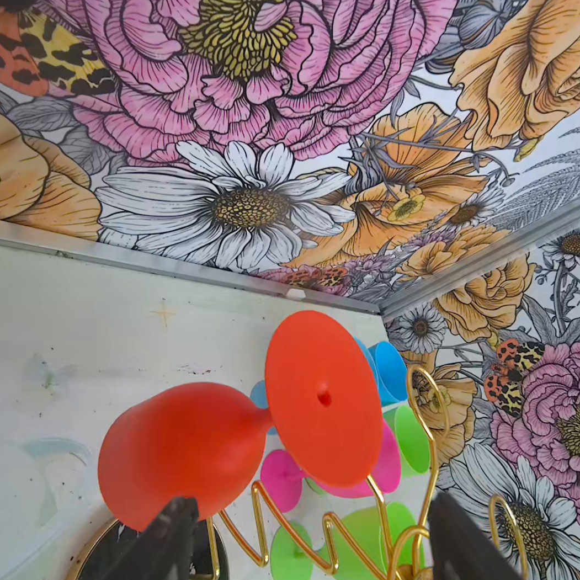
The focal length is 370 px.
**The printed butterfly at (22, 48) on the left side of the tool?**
yes

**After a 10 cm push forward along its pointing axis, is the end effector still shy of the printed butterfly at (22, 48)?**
yes

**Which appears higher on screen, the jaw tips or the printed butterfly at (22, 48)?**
the printed butterfly at (22, 48)

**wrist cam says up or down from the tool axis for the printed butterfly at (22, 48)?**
up

